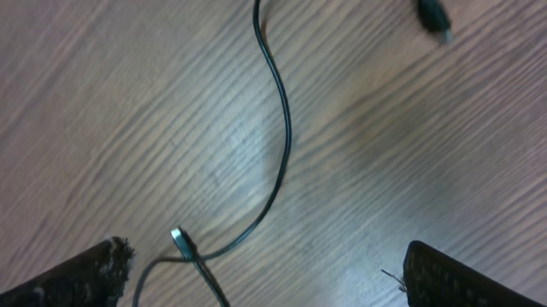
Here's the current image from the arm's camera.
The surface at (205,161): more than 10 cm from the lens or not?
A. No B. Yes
B

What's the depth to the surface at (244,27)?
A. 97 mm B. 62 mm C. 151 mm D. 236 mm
D

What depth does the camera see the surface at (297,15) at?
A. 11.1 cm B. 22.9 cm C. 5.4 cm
B

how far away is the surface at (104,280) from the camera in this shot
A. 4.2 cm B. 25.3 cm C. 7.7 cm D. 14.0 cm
C

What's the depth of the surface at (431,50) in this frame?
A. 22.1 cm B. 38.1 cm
A

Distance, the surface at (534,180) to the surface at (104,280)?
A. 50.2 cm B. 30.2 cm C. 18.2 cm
B

